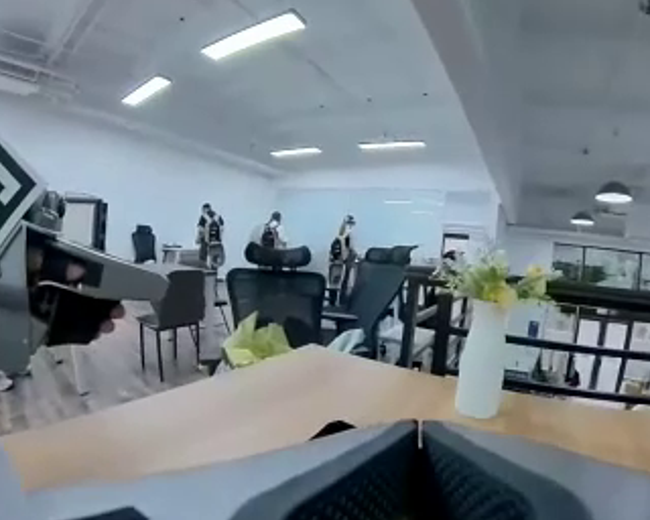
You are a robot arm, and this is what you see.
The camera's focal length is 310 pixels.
Input: is the point at (405,5) more distant from the lens than the point at (456,403)
Output: Yes
Input: Give the depth of the point at (340,210) relative to the camera.
Output: 5.99 metres
Input: In this image, which is closer: the point at (388,25) or the point at (439,391)?
Output: The point at (439,391)
Input: how far away is the point at (393,380) from the camera in this shot
Output: 0.70 metres
Input: What's the depth to the point at (356,37)?
Output: 3.19 metres
